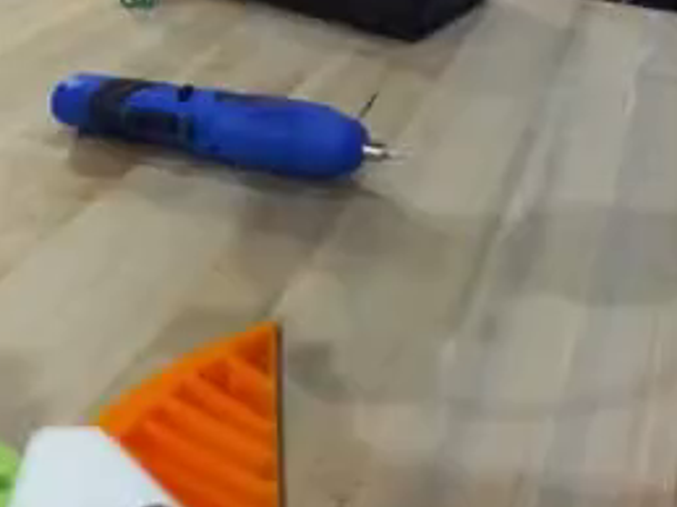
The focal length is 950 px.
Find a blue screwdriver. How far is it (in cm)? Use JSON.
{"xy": [254, 131], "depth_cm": 57.4}
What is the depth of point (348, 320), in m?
0.48
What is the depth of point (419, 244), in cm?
53.8
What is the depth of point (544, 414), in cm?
42.7
